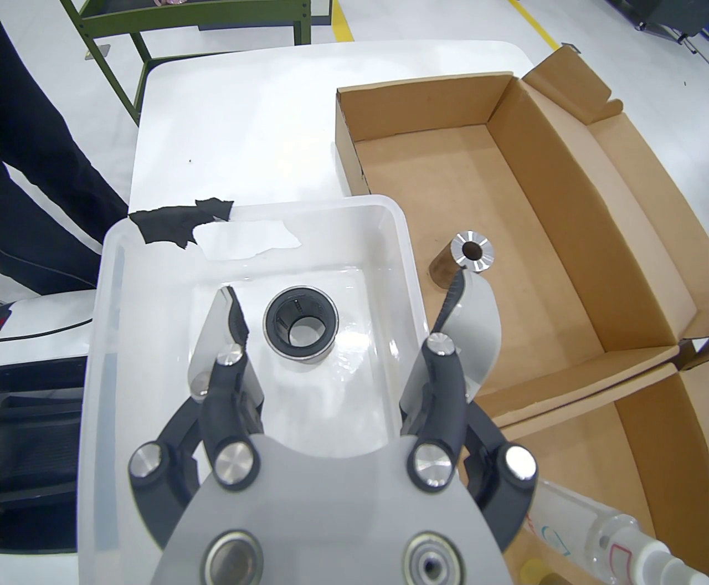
For this image, determine the depth of point <565, 502>.
[a] 15.8 inches [b] 9.7 inches [c] 3.6 inches [d] 5.9 inches
Answer:
d
depth of point <63, 205>
[a] 5.5 inches [b] 2.7 inches [c] 11.1 inches [d] 22.3 inches
Answer:
d
What's the depth of point <352, 174> in this frame?
[a] 4.8 inches [b] 10.4 inches
Answer:
b
Camera-to-point <452, 537> range?
[a] 1.8 inches [b] 1.1 inches
Answer:
a
What is the direct line distance between point <352, 174> and point <576, 67>?
[a] 11.8 inches [b] 18.0 inches [c] 7.7 inches
Answer:
a
If I'm looking through this camera, how far away is point <576, 67>?
[a] 10.8 inches [b] 5.6 inches
Answer:
a
